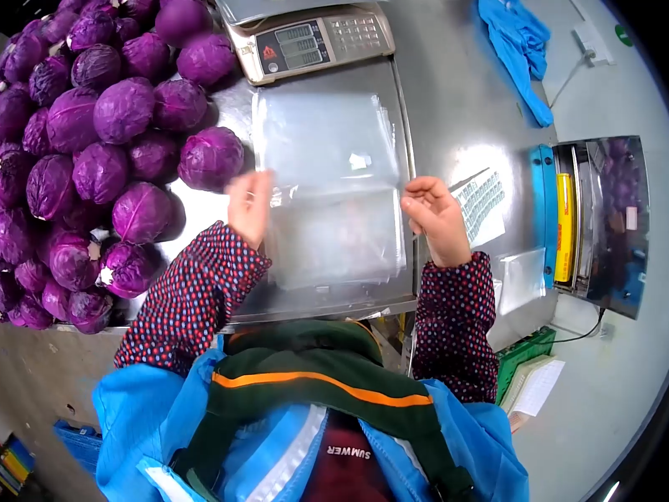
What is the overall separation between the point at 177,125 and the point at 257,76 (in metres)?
0.178

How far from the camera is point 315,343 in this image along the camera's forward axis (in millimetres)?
371

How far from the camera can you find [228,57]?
344mm

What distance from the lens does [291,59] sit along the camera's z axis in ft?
1.301

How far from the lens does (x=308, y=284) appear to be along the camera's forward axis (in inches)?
19.68

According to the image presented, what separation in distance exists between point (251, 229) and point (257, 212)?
0.023 meters

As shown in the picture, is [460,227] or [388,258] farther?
[388,258]

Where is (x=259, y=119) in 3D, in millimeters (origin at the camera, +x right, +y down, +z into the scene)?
(-135, -255, 433)

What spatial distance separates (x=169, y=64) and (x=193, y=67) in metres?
0.126

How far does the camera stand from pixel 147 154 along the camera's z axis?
322 mm

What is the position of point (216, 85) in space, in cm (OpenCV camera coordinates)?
(-23.0, -35.1, 41.4)

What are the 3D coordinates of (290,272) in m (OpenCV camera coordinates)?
(-0.085, 0.042, 0.488)

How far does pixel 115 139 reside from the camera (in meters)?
0.254

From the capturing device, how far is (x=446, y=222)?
0.917ft

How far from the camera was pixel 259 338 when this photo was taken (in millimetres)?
397

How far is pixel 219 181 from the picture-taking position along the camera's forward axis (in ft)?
1.177

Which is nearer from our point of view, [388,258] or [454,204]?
[454,204]

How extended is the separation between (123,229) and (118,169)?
10.2cm

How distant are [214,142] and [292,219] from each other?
0.664ft

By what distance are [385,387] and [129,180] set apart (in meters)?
0.497
